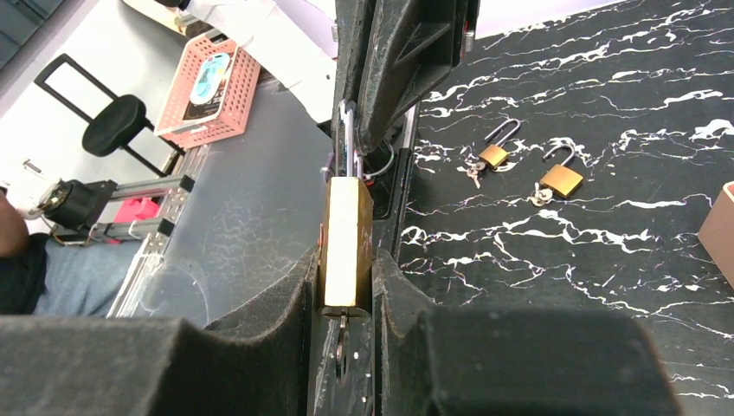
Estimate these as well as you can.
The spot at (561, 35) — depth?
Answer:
569 millimetres
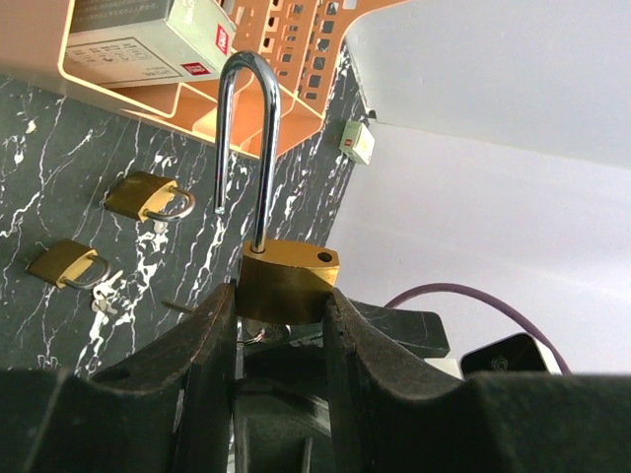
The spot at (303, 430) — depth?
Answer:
129 millimetres
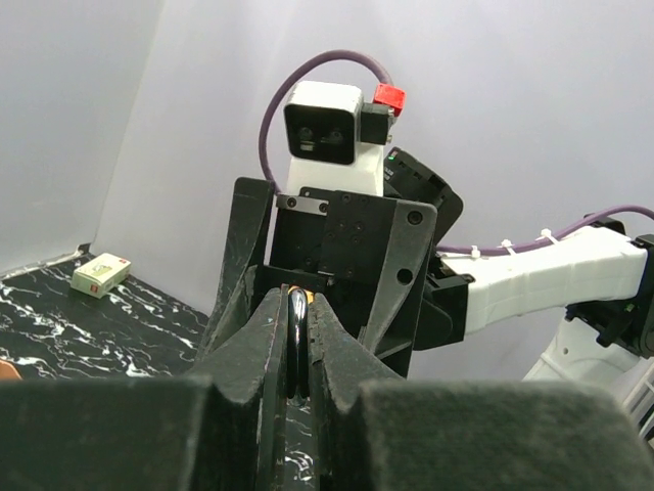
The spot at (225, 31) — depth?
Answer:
784 millimetres
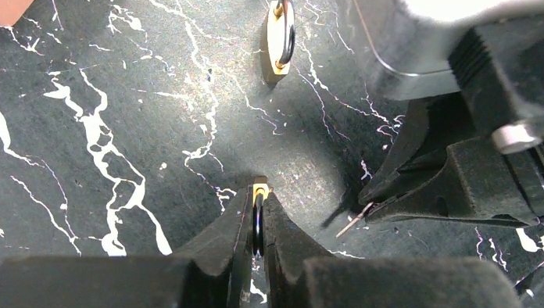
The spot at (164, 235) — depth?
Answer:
199 millimetres
